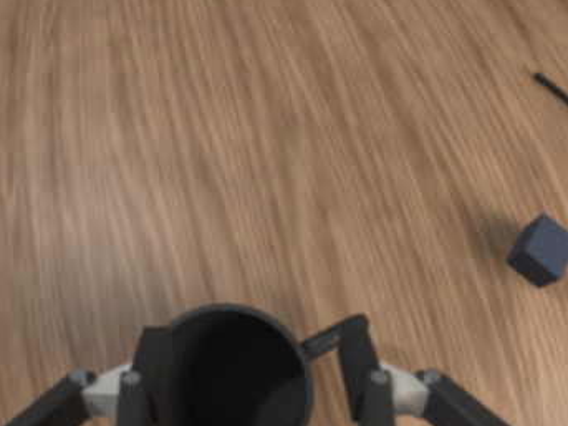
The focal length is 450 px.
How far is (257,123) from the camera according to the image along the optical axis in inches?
12.34

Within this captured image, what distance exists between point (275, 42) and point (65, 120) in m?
0.180

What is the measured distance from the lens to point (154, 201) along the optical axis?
29.8cm

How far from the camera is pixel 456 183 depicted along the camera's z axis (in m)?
0.291

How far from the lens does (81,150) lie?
0.316 m

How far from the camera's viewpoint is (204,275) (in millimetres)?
278

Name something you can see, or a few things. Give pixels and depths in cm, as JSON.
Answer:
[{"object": "mug", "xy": [239, 387], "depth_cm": 25.0}, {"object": "block", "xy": [542, 251], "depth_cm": 24.1}]

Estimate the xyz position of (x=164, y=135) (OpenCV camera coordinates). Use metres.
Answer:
(-0.086, -0.057, 0.315)

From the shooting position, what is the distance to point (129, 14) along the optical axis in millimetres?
363

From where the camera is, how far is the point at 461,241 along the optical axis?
277 millimetres

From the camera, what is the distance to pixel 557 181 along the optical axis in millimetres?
288

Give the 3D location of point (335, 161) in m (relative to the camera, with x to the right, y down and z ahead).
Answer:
(0.035, -0.035, 0.300)

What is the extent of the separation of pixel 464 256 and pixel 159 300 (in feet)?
0.652
